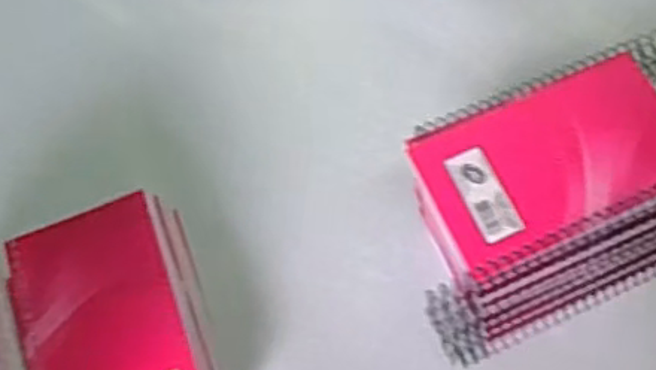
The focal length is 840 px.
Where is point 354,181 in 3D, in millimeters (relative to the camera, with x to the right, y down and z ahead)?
(17, -2, 521)

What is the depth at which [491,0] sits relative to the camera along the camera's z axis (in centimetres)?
56.4

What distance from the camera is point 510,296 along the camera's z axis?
41.0 cm

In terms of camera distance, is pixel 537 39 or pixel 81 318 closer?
pixel 81 318

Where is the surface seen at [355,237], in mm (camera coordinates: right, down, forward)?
(17, 32, 501)

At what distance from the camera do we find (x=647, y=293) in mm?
449

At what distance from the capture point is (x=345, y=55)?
0.563m

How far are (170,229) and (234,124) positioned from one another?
0.275ft

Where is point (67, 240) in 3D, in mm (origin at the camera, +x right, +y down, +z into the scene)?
(-141, 31, 482)

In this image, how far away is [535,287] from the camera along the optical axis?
41.4 centimetres

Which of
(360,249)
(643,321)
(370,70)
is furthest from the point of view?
(370,70)

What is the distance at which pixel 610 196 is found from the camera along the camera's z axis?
39.3cm

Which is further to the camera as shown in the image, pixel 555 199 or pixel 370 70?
pixel 370 70

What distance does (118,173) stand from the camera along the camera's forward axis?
550mm

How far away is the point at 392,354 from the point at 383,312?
0.081ft

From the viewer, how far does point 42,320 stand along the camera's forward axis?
1.524 ft

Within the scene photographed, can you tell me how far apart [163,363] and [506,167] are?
19.9cm

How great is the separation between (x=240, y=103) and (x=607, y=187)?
258mm

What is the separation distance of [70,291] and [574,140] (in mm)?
279

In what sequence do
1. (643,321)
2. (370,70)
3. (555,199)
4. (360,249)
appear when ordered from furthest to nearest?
(370,70) > (360,249) > (643,321) > (555,199)

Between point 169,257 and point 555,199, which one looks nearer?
point 555,199

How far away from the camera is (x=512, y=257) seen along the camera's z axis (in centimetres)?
39.0

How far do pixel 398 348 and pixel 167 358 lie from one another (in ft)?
0.401
